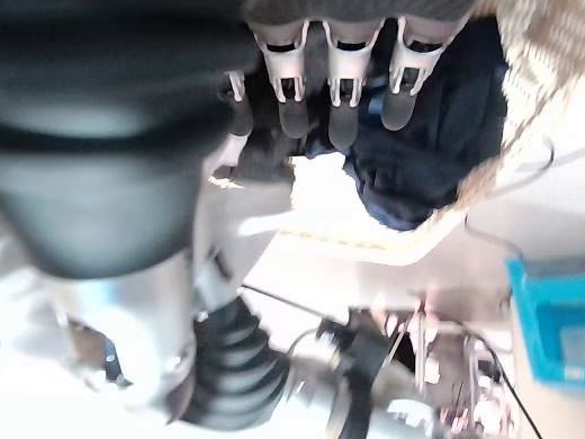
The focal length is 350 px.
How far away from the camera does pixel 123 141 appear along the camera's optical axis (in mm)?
54

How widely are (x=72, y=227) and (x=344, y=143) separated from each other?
136 mm

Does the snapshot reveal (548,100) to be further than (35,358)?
Yes

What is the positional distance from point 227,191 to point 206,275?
0.038 metres

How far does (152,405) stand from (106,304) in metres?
0.051

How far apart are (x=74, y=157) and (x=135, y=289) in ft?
0.113

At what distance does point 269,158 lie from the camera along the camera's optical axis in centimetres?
18.1

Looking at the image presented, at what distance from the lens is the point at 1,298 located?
14.9 cm

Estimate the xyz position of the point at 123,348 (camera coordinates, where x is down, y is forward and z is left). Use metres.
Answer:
(0.034, 0.093, 0.044)

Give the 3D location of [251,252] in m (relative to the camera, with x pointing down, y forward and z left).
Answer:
(0.016, 0.170, 0.020)

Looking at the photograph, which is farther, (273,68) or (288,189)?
(288,189)

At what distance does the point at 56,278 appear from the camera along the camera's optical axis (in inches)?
2.87

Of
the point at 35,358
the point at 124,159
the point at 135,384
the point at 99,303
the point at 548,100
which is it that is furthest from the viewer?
the point at 548,100

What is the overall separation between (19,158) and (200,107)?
0.089ft

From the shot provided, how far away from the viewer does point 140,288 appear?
0.256 ft

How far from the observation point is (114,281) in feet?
0.244

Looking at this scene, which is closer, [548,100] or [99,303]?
[99,303]

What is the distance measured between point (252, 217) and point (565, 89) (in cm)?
22.0

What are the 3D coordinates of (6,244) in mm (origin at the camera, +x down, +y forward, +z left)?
(11, 149, 119)

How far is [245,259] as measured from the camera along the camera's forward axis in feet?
0.550

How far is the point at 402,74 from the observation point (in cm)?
12.5

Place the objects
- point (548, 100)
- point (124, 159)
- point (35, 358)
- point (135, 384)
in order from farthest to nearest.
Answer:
1. point (548, 100)
2. point (35, 358)
3. point (135, 384)
4. point (124, 159)

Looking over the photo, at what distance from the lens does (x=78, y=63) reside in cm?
4.6
